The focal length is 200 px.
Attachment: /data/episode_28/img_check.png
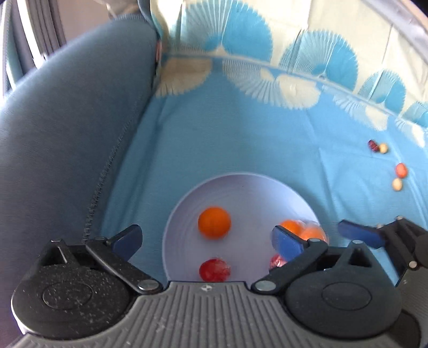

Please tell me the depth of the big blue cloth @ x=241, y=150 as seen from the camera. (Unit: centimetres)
31.4 cm
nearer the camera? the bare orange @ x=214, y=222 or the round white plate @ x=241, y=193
the bare orange
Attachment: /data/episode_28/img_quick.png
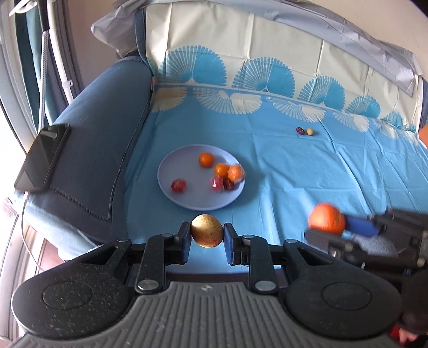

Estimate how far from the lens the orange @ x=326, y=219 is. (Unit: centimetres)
14.7 cm
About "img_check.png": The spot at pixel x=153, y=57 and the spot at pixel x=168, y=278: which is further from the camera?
the spot at pixel x=153, y=57
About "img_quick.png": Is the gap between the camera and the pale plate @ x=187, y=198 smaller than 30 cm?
no
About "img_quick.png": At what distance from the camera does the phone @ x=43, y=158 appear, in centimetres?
24.8 cm
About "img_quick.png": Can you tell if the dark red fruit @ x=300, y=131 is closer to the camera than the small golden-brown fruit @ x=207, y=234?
no
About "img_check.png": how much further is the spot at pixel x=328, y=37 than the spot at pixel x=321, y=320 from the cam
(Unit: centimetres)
31.9 cm
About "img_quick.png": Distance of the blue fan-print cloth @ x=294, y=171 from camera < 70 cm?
yes
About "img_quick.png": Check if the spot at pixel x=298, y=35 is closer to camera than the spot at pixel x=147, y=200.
no
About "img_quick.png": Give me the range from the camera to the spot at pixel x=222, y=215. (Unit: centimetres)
40.2 cm
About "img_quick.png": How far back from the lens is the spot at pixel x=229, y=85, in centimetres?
71.6 cm
